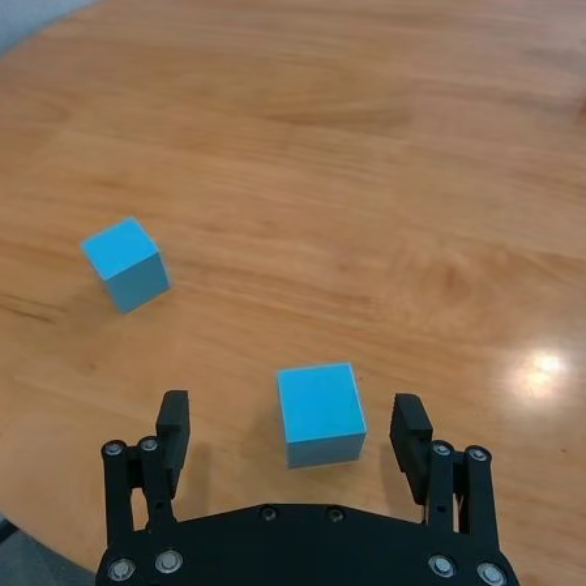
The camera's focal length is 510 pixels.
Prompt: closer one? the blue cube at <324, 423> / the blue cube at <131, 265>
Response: The closer one is the blue cube at <324, 423>.

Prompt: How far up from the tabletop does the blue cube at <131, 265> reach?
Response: I'd say 31 mm.

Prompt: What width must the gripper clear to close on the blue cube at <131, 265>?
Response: Around 30 mm, I'd say.

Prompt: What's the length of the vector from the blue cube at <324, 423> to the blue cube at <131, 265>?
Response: The distance is about 118 mm.

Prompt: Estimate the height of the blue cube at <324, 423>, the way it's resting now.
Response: It stands 32 mm high.

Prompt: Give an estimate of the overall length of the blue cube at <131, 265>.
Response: Maybe 42 mm.

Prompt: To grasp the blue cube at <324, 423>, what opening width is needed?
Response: Around 29 mm, I'd say.

